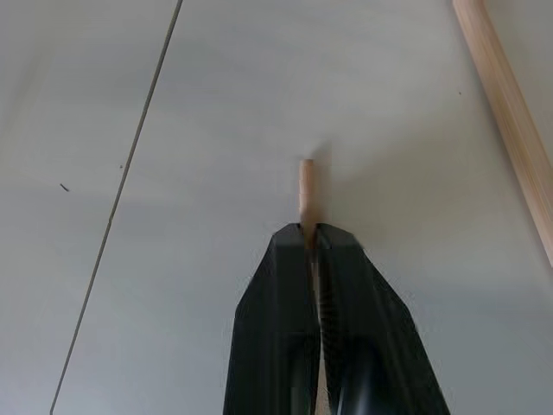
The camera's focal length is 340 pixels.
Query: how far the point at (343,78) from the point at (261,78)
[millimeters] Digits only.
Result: 27
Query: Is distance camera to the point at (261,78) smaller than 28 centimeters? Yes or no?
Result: yes
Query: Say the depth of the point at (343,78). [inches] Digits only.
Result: 4.3
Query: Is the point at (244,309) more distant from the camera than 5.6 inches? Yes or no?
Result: no
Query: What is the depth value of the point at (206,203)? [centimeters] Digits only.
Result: 11.3
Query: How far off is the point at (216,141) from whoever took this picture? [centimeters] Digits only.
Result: 11.5
